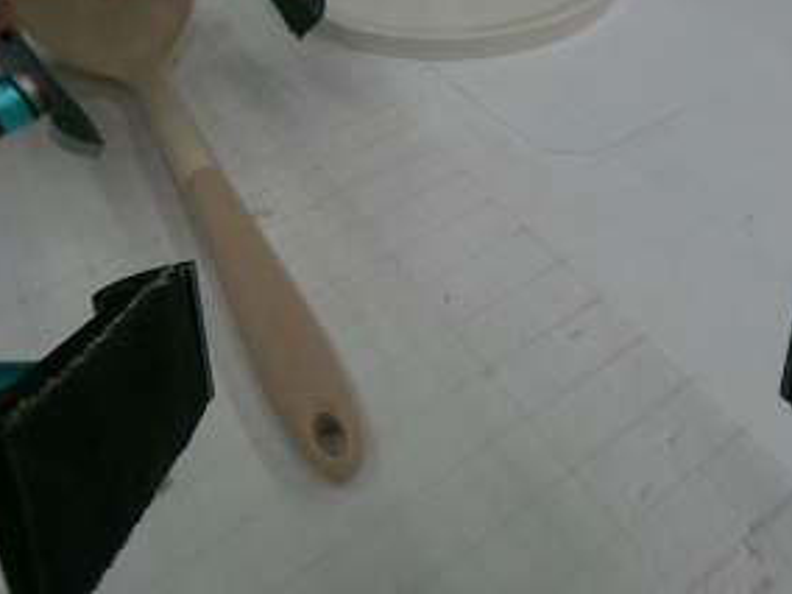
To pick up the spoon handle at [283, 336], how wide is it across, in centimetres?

2.1 centimetres

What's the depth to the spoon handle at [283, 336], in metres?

0.183 metres

